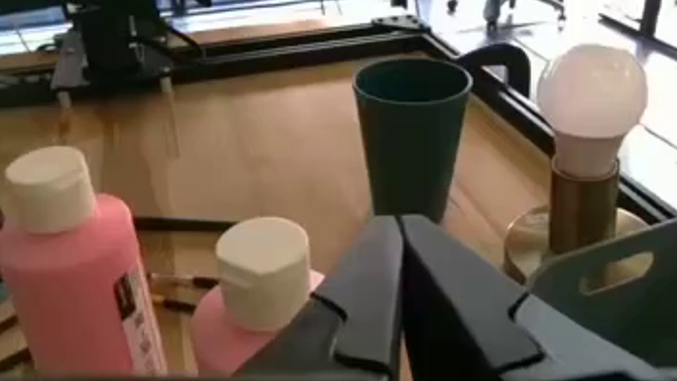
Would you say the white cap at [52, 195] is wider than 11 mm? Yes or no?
Yes.
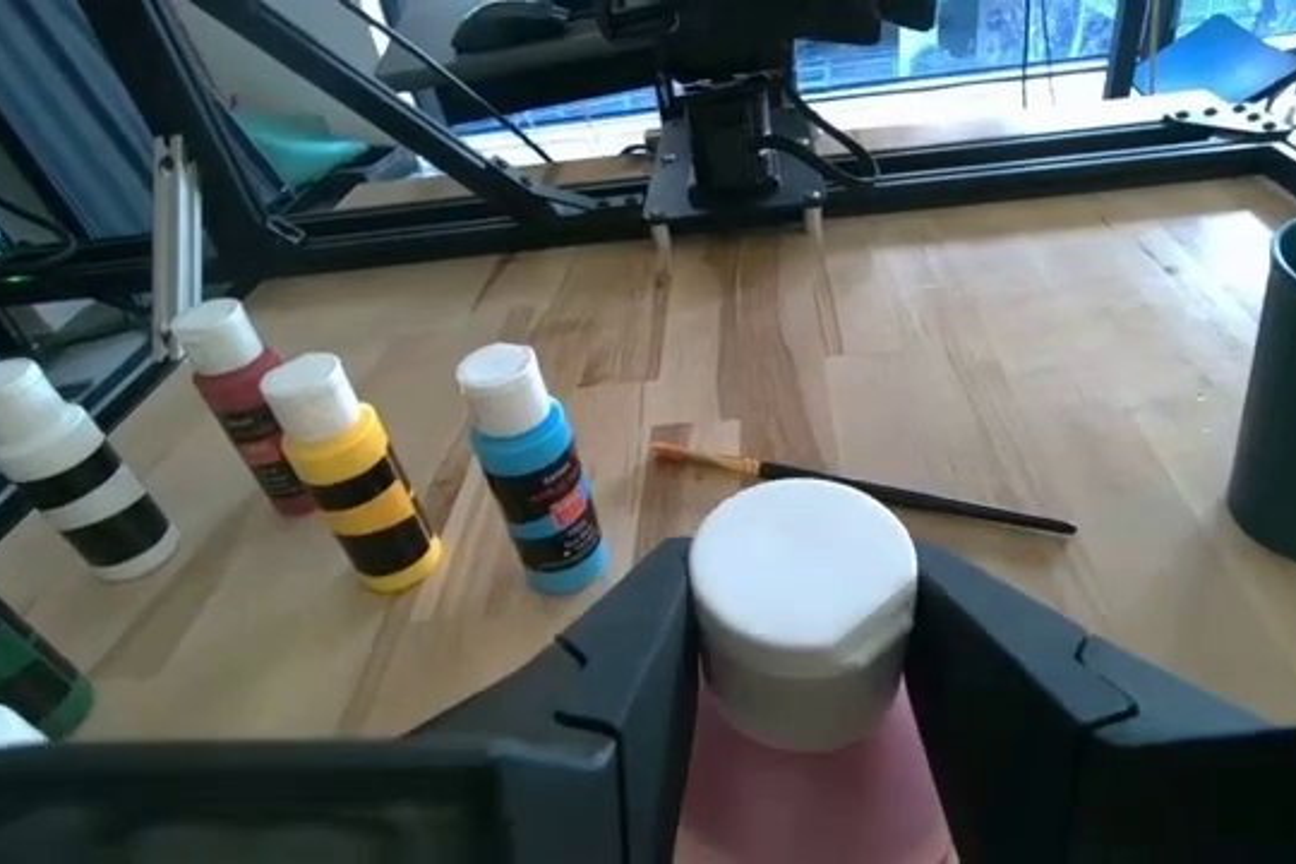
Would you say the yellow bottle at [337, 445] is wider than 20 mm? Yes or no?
Yes.
